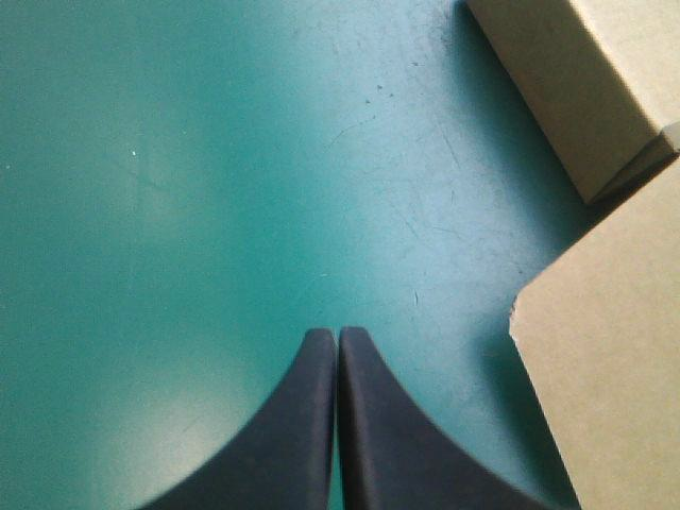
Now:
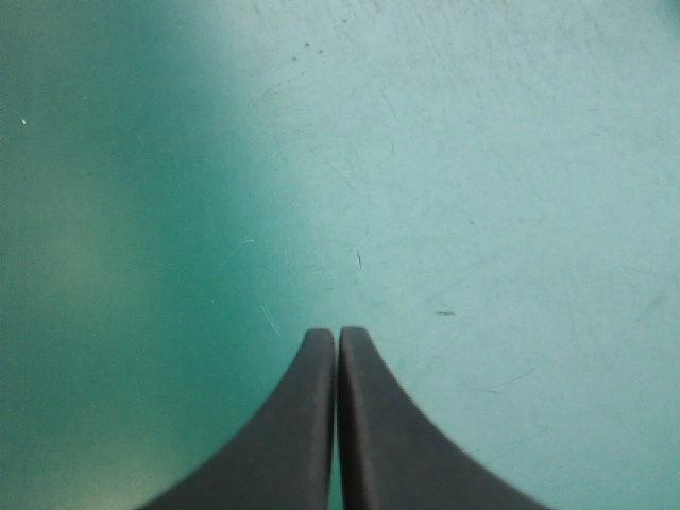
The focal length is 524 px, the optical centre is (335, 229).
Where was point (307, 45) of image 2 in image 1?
[380, 88]
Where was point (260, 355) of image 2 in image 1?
hidden
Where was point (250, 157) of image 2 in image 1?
[324, 197]
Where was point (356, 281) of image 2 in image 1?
[413, 318]
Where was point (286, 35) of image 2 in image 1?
[360, 77]
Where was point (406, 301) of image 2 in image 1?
[456, 340]
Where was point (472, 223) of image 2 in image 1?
[520, 272]
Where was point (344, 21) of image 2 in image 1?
[415, 64]
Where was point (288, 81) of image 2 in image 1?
[360, 124]
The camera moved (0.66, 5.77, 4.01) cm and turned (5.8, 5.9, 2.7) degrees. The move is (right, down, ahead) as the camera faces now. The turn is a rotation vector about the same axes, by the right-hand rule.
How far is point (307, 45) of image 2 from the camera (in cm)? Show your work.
Same point in image 1: (380, 88)
Lens distortion: small
With the camera's turn undone = (380, 88) rotated by (-5.8, -5.9, -2.7) degrees = (320, 143)
Shift in y = 143 − 45 = 98 px
Pixels from centre = 143 − 229 = -86 px
Depth = (focal length × move down − pixels from centre × move ahead) ÷ shift = (524 × 5.77 − (-86) × 4.01) ÷ 98 = (3023.48 − (-344.86)) ÷ 98 = 3368.34 ÷ 98 = 34.4 cm
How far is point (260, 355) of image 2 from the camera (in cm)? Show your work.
Same point in image 1: hidden, so can't triangulate
Estimated depth ≈ 25.8 cm
